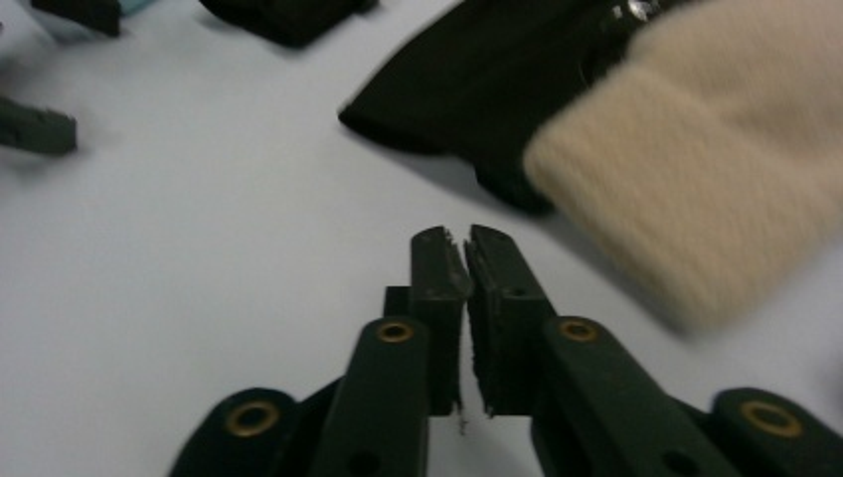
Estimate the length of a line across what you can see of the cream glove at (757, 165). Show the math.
Real size: about 8.0 cm
Edge pixels: (636, 39), (828, 238)
Apparent size = sqrt((828 - 636)^2 + (238 - 39)^2) = 277 px
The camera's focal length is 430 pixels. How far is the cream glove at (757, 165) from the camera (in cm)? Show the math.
Depth = focal length * real size / apparent size = 430 * 8.0 / 277 = 12.4 cm
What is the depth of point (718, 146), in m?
0.124
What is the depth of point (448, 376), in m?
0.077
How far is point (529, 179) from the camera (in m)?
0.139
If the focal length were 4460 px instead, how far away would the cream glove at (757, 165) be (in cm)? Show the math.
Depth = focal length * real size / apparent size = 4460 * 8.0 / 277 = 128.8 cm
